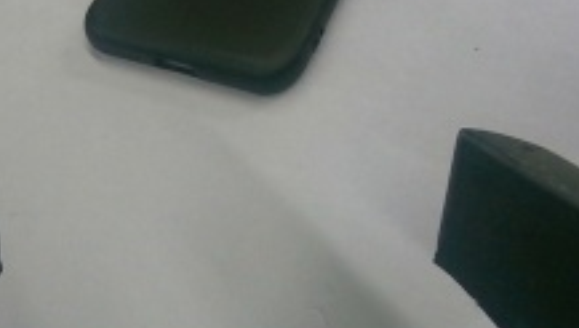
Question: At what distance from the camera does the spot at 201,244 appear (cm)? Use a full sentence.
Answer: The camera sees the spot at 201,244 at a depth of 15.4 cm.

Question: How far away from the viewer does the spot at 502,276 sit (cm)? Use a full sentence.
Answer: The spot at 502,276 has a depth from the camera of 9.3 cm.

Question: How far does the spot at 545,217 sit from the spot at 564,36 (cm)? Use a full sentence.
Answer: The spot at 564,36 and the spot at 545,217 sit about 10.7 cm from each other.

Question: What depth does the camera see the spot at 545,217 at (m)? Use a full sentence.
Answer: From the viewpoint of this photo, the spot at 545,217 is 0.084 m away.

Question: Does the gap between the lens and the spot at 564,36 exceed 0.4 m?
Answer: no

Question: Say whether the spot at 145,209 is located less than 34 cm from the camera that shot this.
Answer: yes

